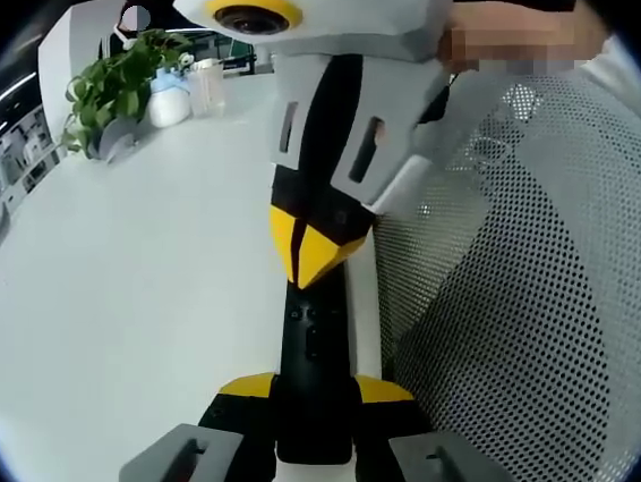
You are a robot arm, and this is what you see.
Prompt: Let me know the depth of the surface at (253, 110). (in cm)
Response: 47.8 cm

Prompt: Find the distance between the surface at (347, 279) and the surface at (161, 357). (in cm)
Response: 14.0 cm

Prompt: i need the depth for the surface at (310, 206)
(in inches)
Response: 4.7 in

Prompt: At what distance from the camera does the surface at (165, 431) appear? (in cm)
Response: 8.3 cm

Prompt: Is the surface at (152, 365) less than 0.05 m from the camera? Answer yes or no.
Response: No

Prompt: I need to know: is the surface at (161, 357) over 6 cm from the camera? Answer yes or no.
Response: Yes

